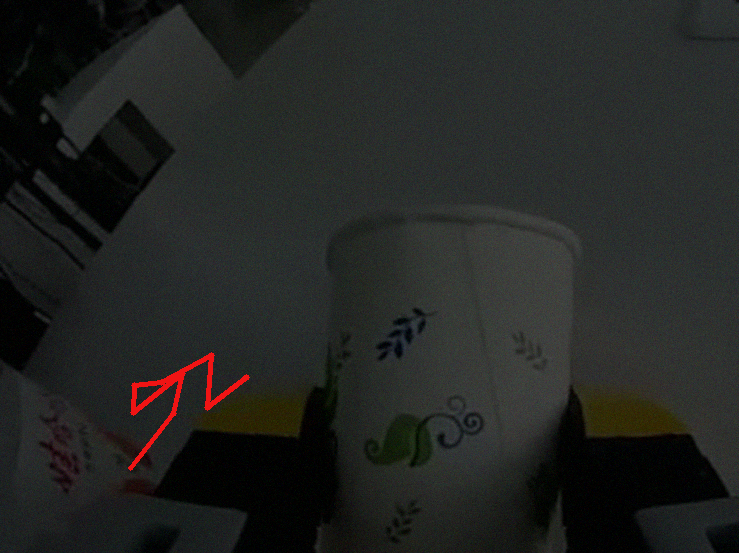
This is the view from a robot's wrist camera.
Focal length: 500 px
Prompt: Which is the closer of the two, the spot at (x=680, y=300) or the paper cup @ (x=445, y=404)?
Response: The paper cup @ (x=445, y=404).

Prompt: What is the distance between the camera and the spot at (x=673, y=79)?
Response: About 18.6 cm.

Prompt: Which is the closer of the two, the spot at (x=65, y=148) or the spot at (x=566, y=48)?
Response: The spot at (x=566, y=48).

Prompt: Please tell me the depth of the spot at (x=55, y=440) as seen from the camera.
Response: About 10.1 cm.

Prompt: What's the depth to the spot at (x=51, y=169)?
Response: About 47.3 cm.

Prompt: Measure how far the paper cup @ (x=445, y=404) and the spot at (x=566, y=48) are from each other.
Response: About 23.1 cm.

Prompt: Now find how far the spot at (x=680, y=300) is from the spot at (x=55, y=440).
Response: About 18.3 cm.

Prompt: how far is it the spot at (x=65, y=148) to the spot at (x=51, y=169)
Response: About 3.1 cm.

